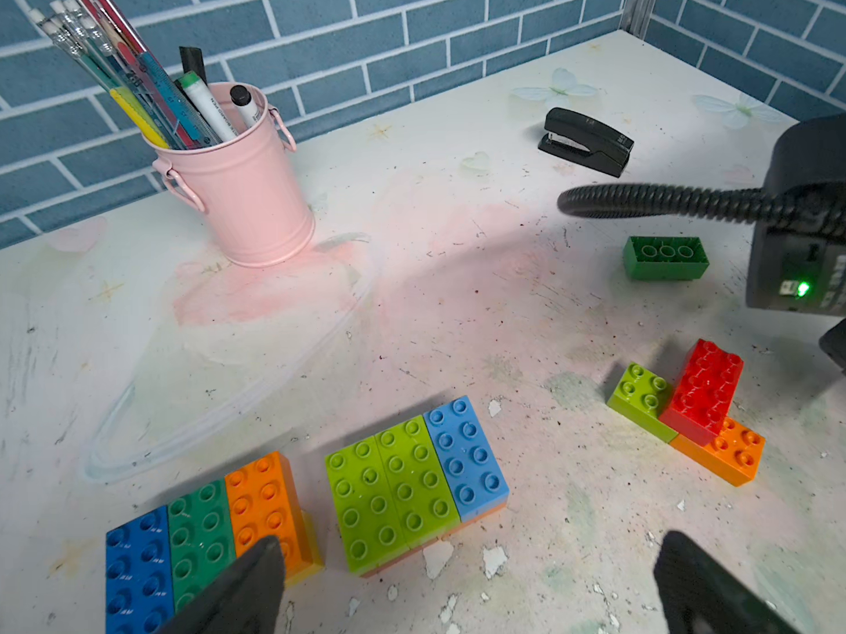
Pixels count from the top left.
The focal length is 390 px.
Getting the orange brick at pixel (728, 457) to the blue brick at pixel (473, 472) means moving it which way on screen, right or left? left
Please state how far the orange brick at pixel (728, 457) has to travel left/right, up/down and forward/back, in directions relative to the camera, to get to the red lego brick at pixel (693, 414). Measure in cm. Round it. 3cm to the left, 3cm up, 0cm back
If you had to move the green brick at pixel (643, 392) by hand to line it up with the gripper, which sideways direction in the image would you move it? left
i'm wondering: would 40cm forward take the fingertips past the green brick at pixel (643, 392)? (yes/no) yes
